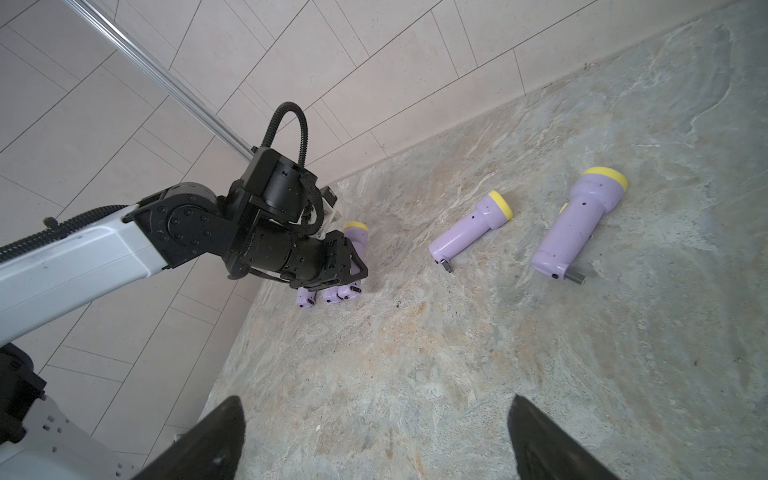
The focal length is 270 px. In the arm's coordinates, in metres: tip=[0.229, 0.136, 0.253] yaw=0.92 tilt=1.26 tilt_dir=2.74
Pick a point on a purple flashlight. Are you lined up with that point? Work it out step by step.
Purple flashlight: at (348, 294)
Going straight down, the gripper lands at: (538, 470)
Error right in the image: about -0.208 m
Error up in the image: about 0.231 m
Image right, in the arm's axes = (cos(yaw), sin(yaw)) = (cos(0.92), sin(0.92)) = (0.606, 0.796)
Image up, in the arm's axes = (-sin(yaw), cos(yaw)) = (-0.796, 0.606)
Move = error right * image right + error up * image up = -0.208 * (0.606, 0.796) + 0.231 * (-0.796, 0.606) = (-0.310, -0.026) m
Target = tip + move = (0.229, 0.136) + (-0.310, -0.026) = (-0.081, 0.110) m
Length of the move = sqrt((-0.310)^2 + (-0.026)^2) = 0.311 m
Lined up (within 0.02 m)? 0.311 >= 0.02, so no
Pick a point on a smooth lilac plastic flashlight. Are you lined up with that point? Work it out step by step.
Smooth lilac plastic flashlight: at (601, 185)
Going straight down, the gripper lands at: (538, 470)
Error right in the image: about 0.152 m
Error up in the image: about 0.219 m
Image right, in the arm's axes = (cos(yaw), sin(yaw)) = (cos(0.92), sin(0.92)) = (0.606, 0.796)
Image up, in the arm's axes = (-sin(yaw), cos(yaw)) = (-0.796, 0.606)
Move = error right * image right + error up * image up = 0.152 * (0.606, 0.796) + 0.219 * (-0.796, 0.606) = (-0.082, 0.254) m
Target = tip + move = (0.229, 0.136) + (-0.082, 0.254) = (0.147, 0.390) m
Length of the move = sqrt((-0.082)^2 + 0.254^2) = 0.267 m
Lined up (within 0.02 m)? 0.267 >= 0.02, so no
